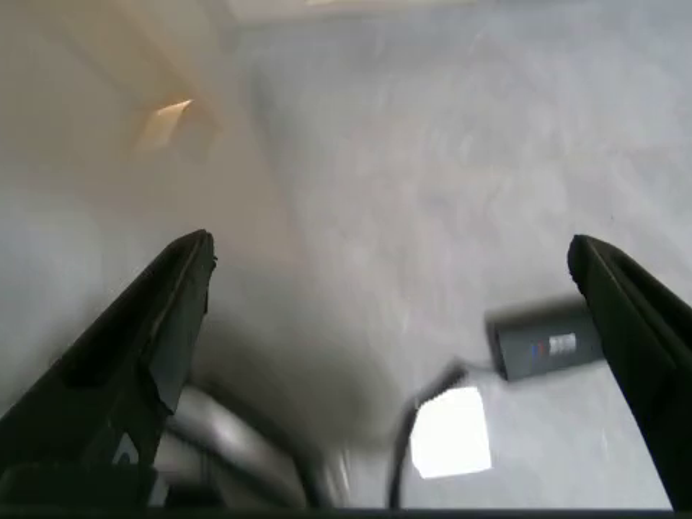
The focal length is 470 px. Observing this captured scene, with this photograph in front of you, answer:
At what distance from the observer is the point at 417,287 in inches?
30.01

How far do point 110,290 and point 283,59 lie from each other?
0.50 meters

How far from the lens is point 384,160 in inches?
31.33

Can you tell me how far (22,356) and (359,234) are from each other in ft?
2.00

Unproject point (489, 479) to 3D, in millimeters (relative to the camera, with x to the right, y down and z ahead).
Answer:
(228, 349, 736)

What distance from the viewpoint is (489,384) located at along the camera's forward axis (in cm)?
73.9

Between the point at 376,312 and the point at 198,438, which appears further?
the point at 376,312

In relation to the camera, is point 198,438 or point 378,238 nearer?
point 198,438

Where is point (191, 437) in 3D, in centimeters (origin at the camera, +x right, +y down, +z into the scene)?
(-16.5, 19.1, 50.6)

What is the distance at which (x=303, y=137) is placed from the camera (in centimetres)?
80.9

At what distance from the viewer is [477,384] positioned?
0.74 m

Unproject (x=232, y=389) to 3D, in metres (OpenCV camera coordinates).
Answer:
(-0.183, 0.213, 0.770)

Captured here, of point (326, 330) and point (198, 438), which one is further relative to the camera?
point (326, 330)

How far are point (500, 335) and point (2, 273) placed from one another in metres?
0.84

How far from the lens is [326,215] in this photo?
0.79 m

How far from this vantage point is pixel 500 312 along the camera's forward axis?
749mm

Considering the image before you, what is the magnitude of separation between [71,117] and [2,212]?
20.5cm

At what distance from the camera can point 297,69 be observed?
82.7 cm

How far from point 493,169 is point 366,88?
0.26m

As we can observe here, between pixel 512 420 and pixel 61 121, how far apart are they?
92.2cm

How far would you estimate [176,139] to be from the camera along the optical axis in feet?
2.71
